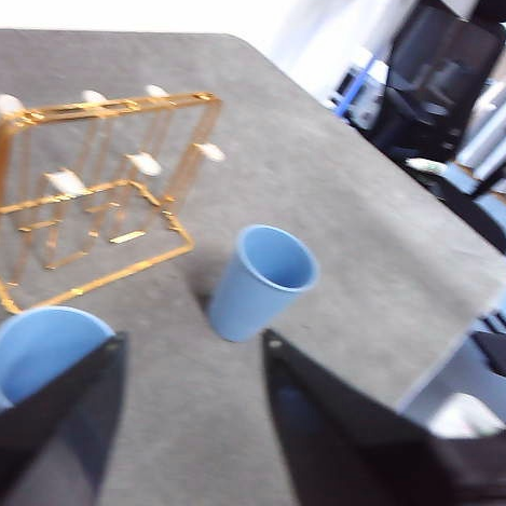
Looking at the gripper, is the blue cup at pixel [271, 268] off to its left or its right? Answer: Right, I think.
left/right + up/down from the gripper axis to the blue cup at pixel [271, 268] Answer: It's 7.9 cm to the right and 12.4 cm down in the gripper's frame.
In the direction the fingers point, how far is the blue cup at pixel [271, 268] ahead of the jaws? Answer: 35.0 cm along the approach axis.
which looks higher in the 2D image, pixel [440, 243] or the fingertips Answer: In the 2D image, pixel [440, 243] appears higher than the fingertips.
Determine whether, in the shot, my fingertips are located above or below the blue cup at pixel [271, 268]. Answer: In the shot, the fingertips are below the blue cup at pixel [271, 268].
